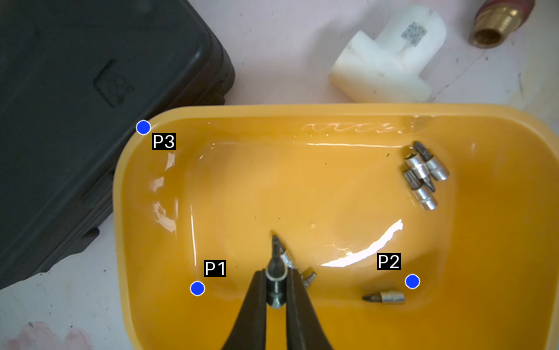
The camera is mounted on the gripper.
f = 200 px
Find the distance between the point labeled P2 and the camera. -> 168 mm
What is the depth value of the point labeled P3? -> 106 mm
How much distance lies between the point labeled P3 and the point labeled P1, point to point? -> 139 mm
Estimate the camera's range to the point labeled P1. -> 175 mm
